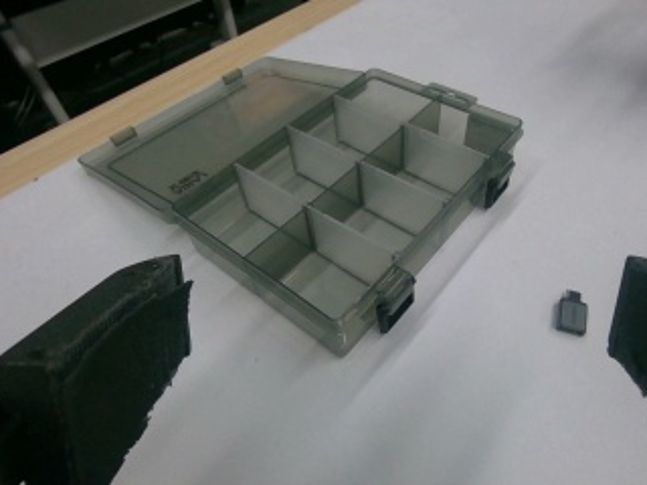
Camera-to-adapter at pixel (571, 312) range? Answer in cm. Around 23cm.
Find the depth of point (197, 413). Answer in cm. Around 23cm.
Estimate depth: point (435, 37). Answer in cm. Around 47cm.
